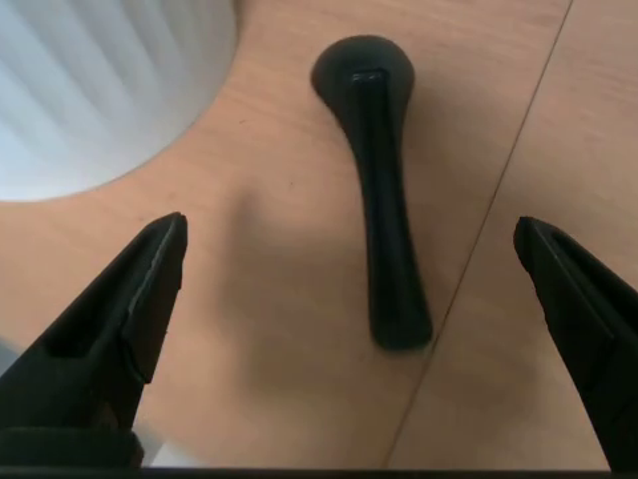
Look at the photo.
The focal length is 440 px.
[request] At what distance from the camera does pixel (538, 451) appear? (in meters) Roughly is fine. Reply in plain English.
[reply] Pixel (538, 451) sits 0.14 meters from the camera.
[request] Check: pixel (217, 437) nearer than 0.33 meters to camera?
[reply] Yep.
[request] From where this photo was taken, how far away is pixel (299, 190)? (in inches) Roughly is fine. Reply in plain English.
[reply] Seen from the camera, pixel (299, 190) lies at a depth of 7 inches.
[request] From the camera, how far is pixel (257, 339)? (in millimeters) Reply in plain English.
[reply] The estimated depth of pixel (257, 339) from the camera is 163 millimeters.
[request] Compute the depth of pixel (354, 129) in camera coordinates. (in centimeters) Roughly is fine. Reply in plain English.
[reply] Pixel (354, 129) lies at roughly 19 centimeters from the camera.
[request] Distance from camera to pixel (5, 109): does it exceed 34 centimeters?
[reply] Nope.
